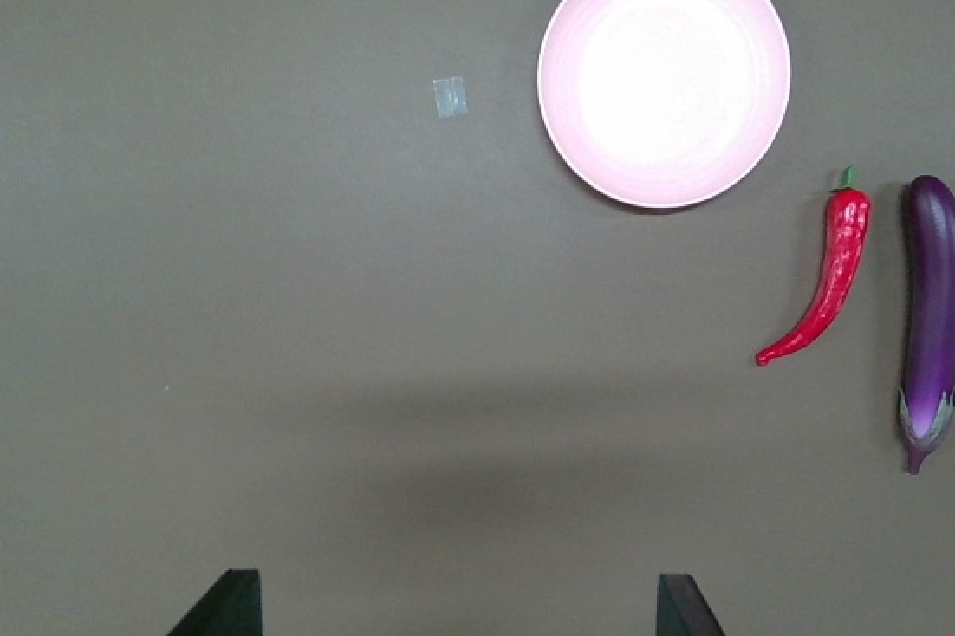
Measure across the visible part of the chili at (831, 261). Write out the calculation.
Real size ≈ 14.2 cm
Edge pixels: (788, 354), (864, 192)
Size in pixels = √((864 - 788)² + (354 - 192)²) = 179 px
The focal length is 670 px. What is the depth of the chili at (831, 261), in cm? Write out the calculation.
Depth = focal length · real size / size in pixels = 670 · 14.2 / 179 = 53.2 cm
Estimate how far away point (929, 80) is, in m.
0.543
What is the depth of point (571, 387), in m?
0.580
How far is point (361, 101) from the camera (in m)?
0.547
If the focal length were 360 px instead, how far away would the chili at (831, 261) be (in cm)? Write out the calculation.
Depth = focal length · real size / size in pixels = 360 · 14.2 / 179 = 28.6 cm
